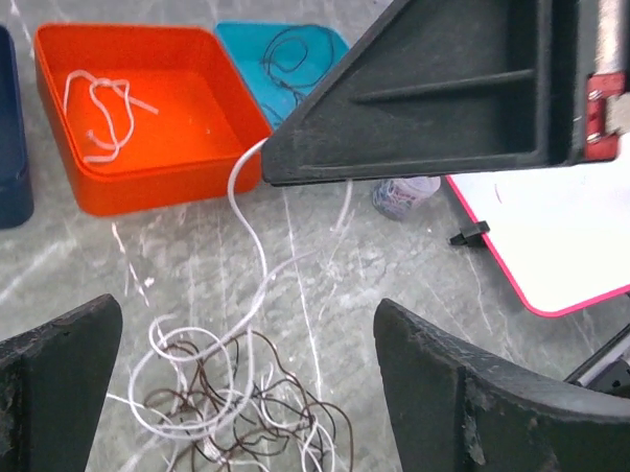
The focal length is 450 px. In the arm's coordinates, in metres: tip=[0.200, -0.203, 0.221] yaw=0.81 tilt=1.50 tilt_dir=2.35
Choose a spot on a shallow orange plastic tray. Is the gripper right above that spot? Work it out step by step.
Shallow orange plastic tray: pixel (168, 169)
Spot straight below the gripper: (148, 441)
Offset right in the picture ≈ -0.022 m, after correcting for the viewing angle (in raw pixels, the point is right of the landing spot)
Offset up in the picture ≈ 0.201 m
Picture right, in the arm's axes = (cos(yaw), sin(yaw)) = (cos(0.81), sin(0.81)) = (0.689, 0.724)
Picture up, in the arm's axes = (-sin(yaw), cos(yaw)) = (-0.724, 0.689)
Move = offset right × picture right + offset up × picture up = -0.022 × (0.689, 0.724) + 0.201 × (-0.724, 0.689) = (-0.161, 0.123) m
New position = tip + move = (0.200, -0.203) + (-0.161, 0.123) = (0.039, -0.080) m
Length of the move = √((-0.161)² + 0.123²) = 0.203 m
Lined up (within 0.02 m)? 0.203 ≥ 0.02, so no
